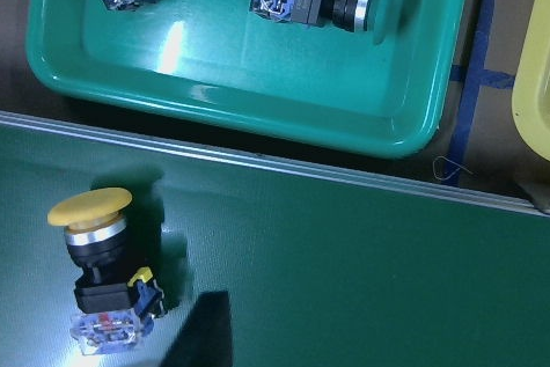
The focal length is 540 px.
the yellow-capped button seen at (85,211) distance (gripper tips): 16.8 centimetres
